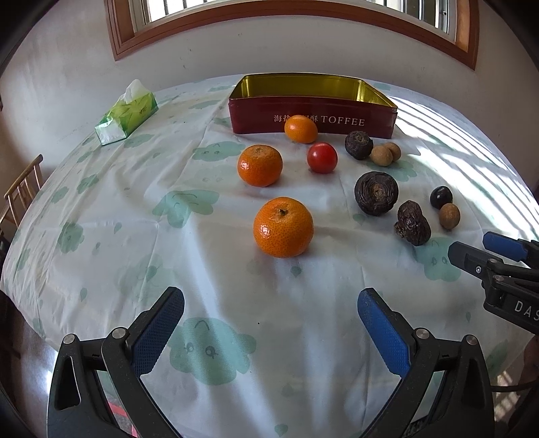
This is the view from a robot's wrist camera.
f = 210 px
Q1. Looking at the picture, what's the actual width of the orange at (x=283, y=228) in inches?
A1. about 1.5 inches

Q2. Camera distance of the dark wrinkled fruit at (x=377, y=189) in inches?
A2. about 6.0 inches

